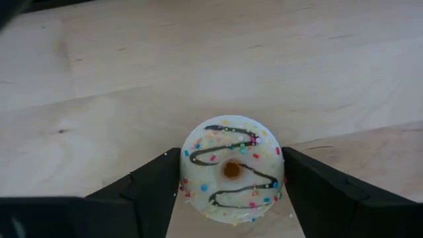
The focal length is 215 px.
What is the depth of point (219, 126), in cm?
8.9
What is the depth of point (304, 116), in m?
0.112
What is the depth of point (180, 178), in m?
0.097
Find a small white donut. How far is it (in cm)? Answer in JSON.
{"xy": [231, 168], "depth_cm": 9.0}
